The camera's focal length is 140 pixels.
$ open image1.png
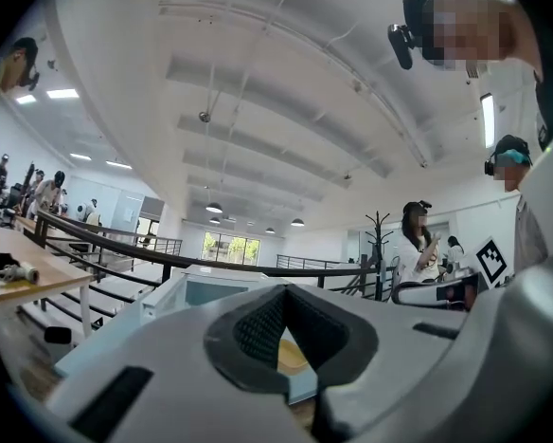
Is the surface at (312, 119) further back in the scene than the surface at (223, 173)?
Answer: No.
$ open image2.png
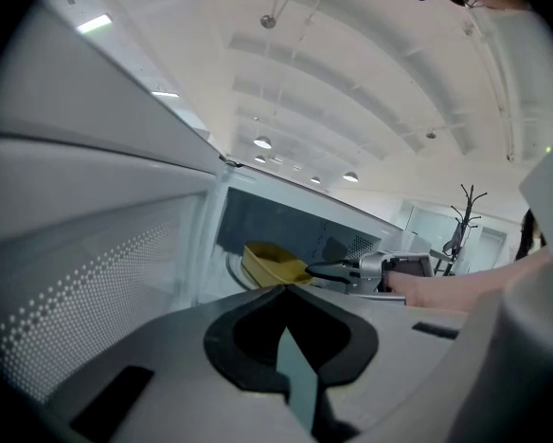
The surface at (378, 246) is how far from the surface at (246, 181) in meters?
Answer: 0.26 meters.
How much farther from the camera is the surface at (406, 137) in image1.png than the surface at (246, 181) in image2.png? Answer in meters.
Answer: 1.72 meters.
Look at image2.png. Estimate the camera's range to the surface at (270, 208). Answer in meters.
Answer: 0.46 meters.
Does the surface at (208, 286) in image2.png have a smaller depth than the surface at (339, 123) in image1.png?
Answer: Yes.
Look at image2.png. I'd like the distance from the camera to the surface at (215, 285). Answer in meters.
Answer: 0.24 meters.
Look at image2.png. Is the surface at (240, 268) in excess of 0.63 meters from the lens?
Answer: No.
